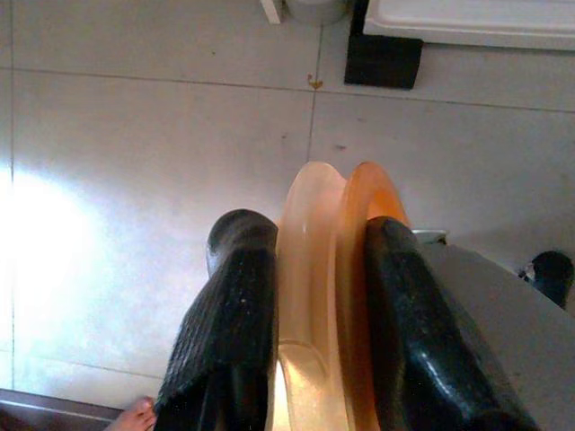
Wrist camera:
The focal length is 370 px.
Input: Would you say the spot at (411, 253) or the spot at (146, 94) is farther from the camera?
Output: spot at (146, 94)
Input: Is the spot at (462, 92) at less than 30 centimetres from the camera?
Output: no
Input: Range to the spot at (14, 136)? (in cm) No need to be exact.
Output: 73
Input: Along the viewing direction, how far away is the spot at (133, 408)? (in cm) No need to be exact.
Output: 77
